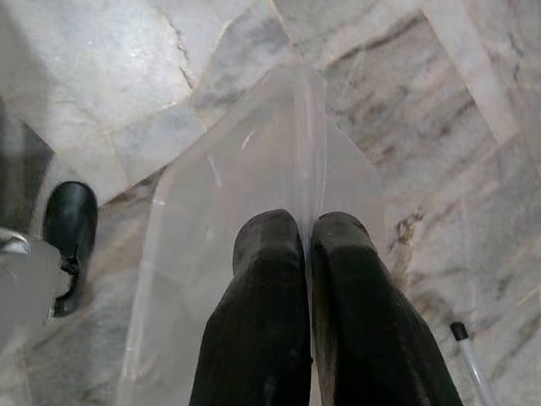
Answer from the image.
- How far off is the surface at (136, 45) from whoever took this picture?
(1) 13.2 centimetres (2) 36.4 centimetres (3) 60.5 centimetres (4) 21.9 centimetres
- 3
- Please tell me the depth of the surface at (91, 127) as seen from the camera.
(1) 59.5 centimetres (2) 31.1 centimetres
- 1
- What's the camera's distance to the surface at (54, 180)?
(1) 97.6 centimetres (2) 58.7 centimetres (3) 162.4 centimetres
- 2
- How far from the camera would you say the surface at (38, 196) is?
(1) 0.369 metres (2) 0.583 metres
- 2
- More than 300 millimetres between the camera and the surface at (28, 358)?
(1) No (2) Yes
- 2
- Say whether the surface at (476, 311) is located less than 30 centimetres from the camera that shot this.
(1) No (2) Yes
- 1
